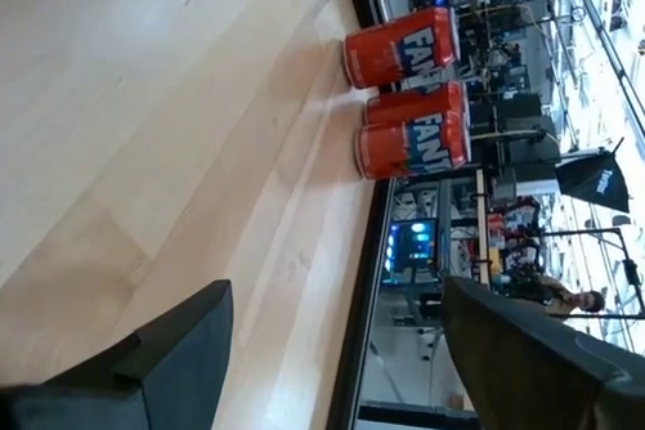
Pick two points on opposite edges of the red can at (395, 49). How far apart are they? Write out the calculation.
True size ≈ 12.0 cm
Edges: (344, 62), (452, 35)
Size in the image = √((452 - 344)² + (62 - 35)²) = 111 px
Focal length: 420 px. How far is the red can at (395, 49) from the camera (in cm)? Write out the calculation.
Distance = focal length · true size / size in the image = 420 · 12.0 / 111 = 45.4 cm
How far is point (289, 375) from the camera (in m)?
0.333
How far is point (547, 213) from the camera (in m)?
3.443
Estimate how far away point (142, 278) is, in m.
0.207
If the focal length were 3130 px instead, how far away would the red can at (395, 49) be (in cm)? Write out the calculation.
Distance = focal length · true size / size in the image = 3130 · 12.0 / 111 = 338.4 cm
